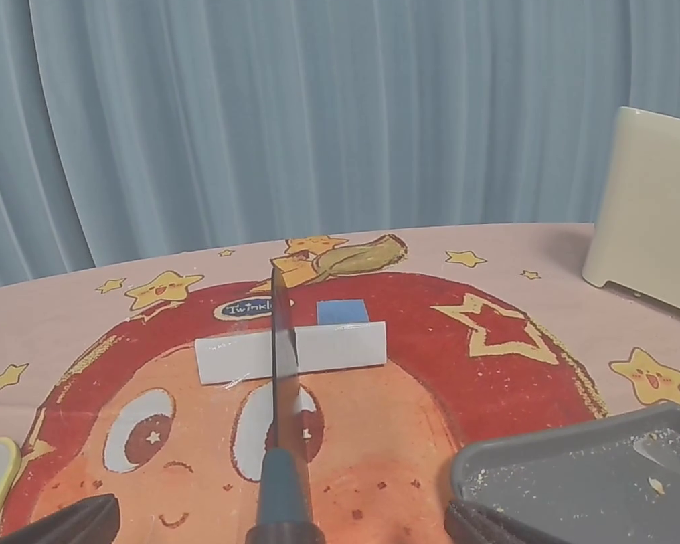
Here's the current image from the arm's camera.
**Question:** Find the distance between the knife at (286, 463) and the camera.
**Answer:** Approximately 8.4 cm

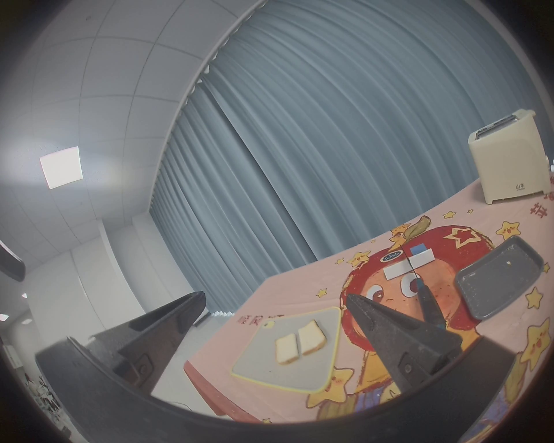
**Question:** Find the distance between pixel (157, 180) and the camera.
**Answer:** Approximately 225.0 cm

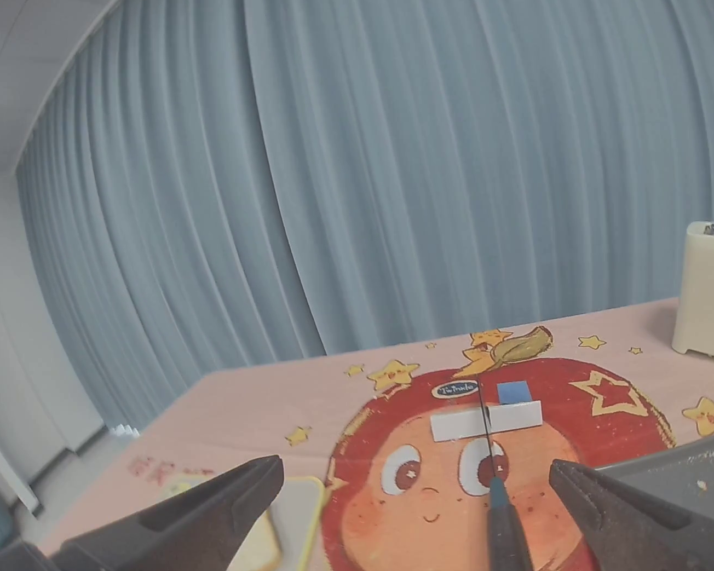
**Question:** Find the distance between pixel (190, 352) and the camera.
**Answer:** Approximately 146.0 cm

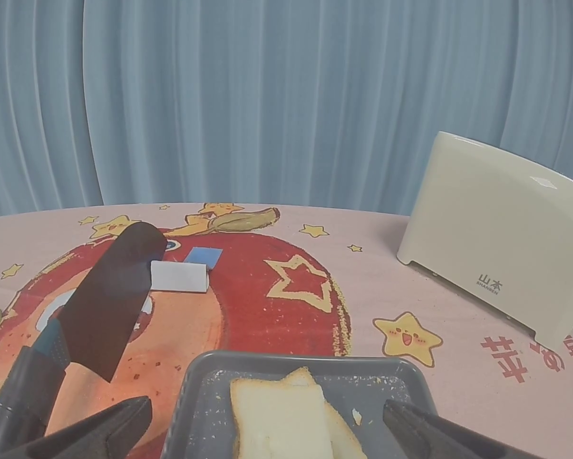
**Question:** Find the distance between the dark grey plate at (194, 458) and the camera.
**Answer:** Approximately 8.6 cm

